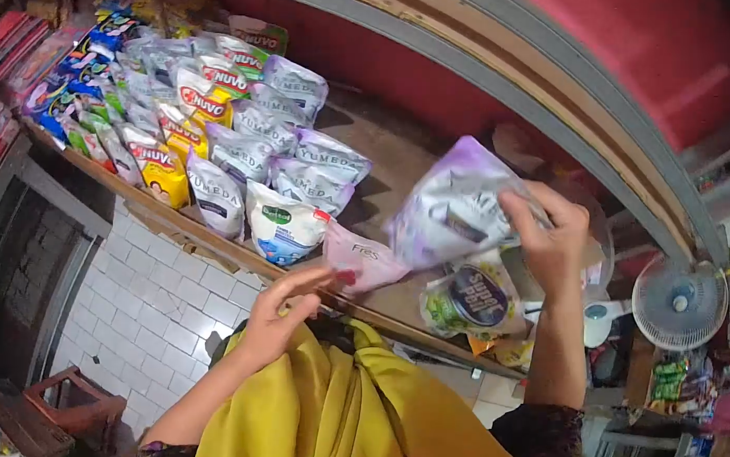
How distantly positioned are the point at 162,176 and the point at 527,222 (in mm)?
540

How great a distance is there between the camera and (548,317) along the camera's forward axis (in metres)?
0.276

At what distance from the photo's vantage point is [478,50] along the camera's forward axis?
27.2cm

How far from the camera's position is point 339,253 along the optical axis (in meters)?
0.483

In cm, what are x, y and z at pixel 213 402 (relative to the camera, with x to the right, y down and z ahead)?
(-16.6, 19.5, 28.9)

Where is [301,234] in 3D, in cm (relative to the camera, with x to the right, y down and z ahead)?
(-9.8, 0.9, 48.8)

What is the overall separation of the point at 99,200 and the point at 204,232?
1098 millimetres

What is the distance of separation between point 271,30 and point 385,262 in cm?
50.0

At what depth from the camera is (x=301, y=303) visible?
32.1 cm

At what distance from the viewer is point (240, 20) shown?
51.1 centimetres

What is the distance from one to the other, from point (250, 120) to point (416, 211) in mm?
340

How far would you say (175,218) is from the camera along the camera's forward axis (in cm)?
55.4

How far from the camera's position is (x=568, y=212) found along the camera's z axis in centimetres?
23.5

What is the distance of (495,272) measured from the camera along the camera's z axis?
47.2cm

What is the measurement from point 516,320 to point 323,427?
14.30 inches

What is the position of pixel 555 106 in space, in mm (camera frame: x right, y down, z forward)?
(212, -133, 289)

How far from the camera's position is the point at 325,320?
584mm
